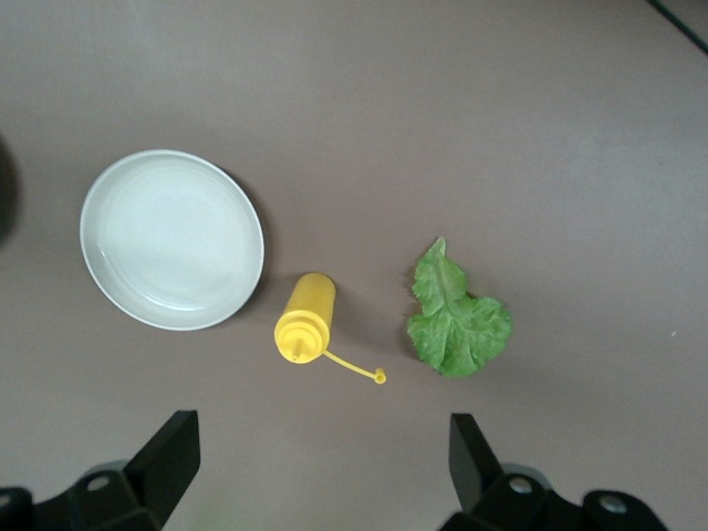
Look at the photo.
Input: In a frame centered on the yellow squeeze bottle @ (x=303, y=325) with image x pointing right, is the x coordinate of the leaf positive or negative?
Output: positive
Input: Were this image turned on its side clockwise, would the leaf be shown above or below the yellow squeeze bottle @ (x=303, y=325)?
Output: below
